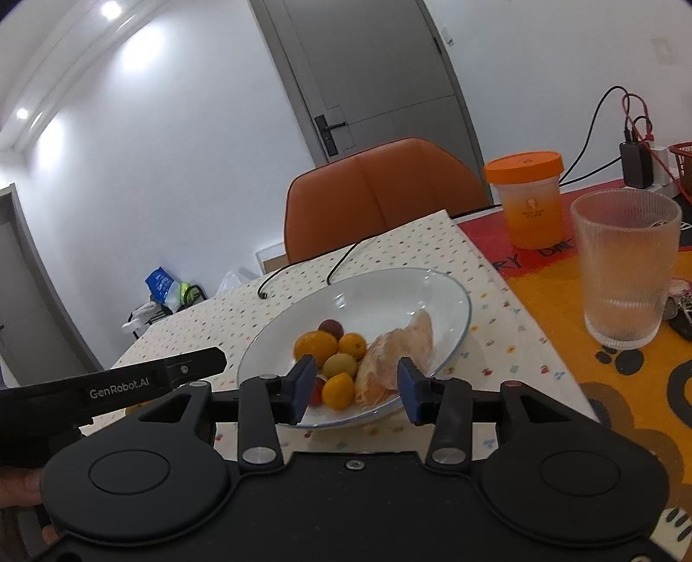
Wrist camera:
### Hey, which is nearer the camera, pixel x=355, y=135 or pixel x=482, y=197?
pixel x=482, y=197

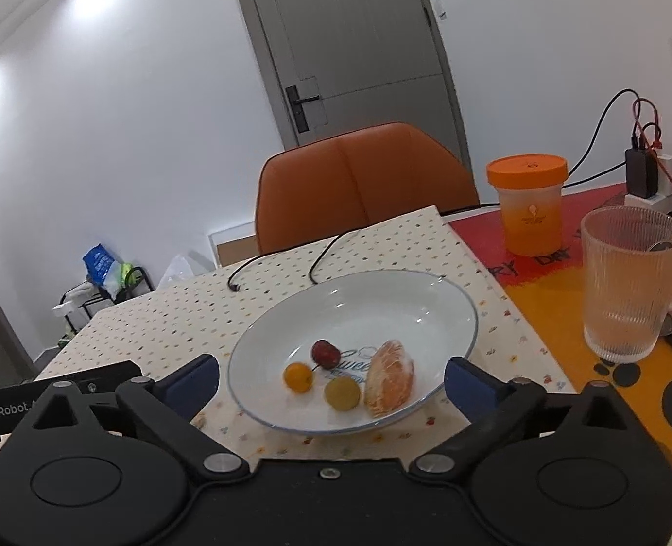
### Hey, which is nearer the camera, pixel x=600, y=114 or pixel x=484, y=310?
pixel x=484, y=310

